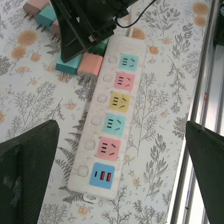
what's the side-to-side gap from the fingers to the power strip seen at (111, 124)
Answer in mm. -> left by 16
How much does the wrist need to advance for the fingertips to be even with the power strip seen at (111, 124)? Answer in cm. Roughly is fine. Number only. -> 11
